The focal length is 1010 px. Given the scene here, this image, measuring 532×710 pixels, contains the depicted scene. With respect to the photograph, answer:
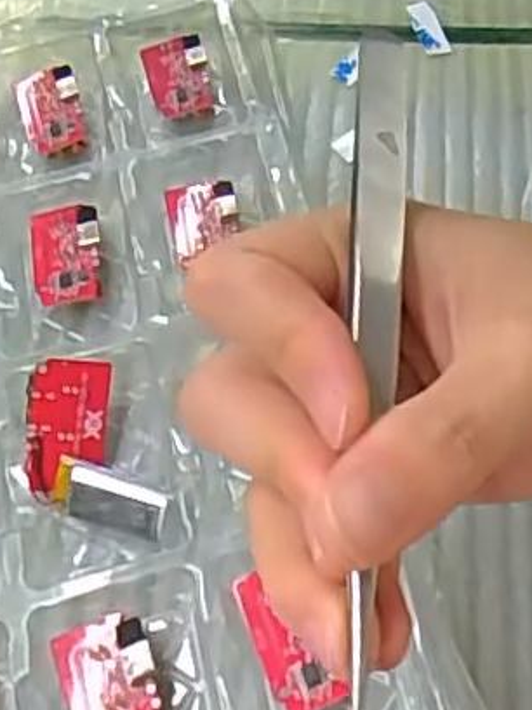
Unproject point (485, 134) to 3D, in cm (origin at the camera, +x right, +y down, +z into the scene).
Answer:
(7.6, -7.6, 33.9)

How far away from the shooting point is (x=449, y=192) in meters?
0.328

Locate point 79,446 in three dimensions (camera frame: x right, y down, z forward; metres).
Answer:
(-0.051, 0.024, 0.289)

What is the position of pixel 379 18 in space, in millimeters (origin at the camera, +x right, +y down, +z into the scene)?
(44, -129, 374)

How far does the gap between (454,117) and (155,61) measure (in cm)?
10.9

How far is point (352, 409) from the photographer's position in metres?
0.163

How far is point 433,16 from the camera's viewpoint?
1.207ft

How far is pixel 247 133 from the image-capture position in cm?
32.3

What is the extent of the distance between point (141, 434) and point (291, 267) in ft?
0.446

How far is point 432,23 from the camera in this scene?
36.7 cm

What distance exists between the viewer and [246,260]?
17.5cm

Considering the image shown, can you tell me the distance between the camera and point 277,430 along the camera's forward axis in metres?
0.176

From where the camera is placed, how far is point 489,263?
7.30 inches

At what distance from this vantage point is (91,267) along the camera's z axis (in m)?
0.318
